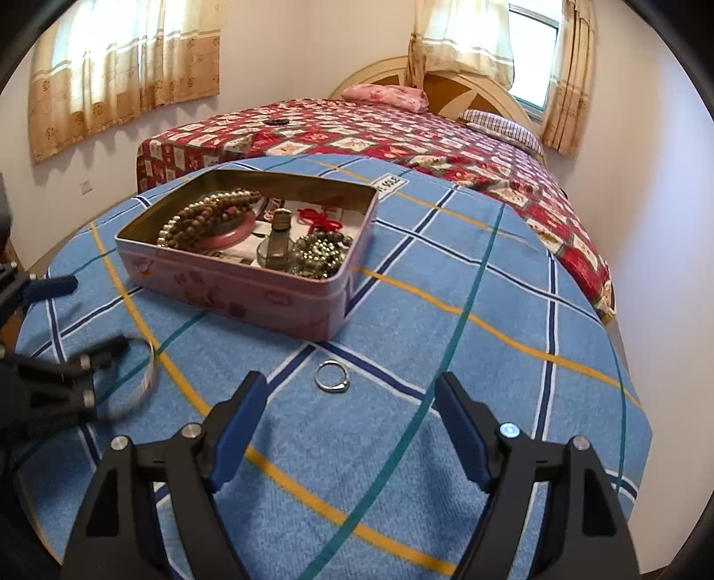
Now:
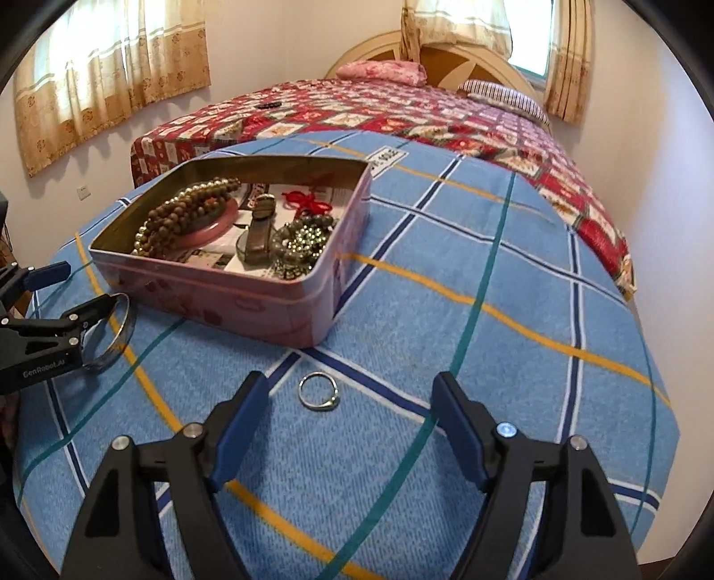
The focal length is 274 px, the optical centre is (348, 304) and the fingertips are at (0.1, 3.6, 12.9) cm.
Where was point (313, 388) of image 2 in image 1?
[327, 373]
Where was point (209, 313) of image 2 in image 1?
[235, 306]
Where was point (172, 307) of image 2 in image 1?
[197, 299]
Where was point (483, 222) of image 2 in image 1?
[473, 247]
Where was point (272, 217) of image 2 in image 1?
[289, 230]
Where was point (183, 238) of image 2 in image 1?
[206, 240]
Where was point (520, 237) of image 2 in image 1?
[505, 261]
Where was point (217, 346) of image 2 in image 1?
[240, 336]
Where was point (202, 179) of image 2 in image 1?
[222, 188]
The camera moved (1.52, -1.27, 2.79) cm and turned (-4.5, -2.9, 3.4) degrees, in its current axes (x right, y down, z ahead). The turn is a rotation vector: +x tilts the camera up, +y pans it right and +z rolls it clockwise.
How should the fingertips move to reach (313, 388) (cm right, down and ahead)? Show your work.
Match in image 1: (327, 373)
Lens distortion: small
Corrected for the turn = (327, 373) rotated by (4.5, 2.9, -3.4) degrees = (345, 351)
Disparity in y = 351 − 388 = -37 px
Pixels from centre = 351 − 304 = 47 px
Depth = (focal length × move down − pixels from centre × move ahead) ÷ disparity = (274 × (-1.27) − 47 × 2.79) ÷ (-37) = (-347.98 − 131.13) ÷ (-37) = -479.11 ÷ (-37) = 12.9 cm
Right of the camera ≈ -1.7 cm
Down from the camera ≈ 4.1 cm
Offset = (right, down, depth) − fingertips = (-1.7, 4.1, 12.9) − (0.1, 3.6, 12.9) = (-1.8, 0.5, 0.0) cm
If I closed now, would that point be between the fingertips? yes
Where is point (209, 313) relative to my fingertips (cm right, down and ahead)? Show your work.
Match in image 1: (235, 306)
Lens distortion: too large to triangulate
Estimated depth ≈ 14.2 cm
Right of the camera ≈ -7.9 cm
Down from the camera ≈ 0.5 cm
Offset = (right, down, depth) − fingertips = (-7.9, 0.5, 14.2) − (0.1, 3.6, 12.9) = (-8.0, -3.1, 1.3) cm
If I closed now, would that point be between the fingertips? no
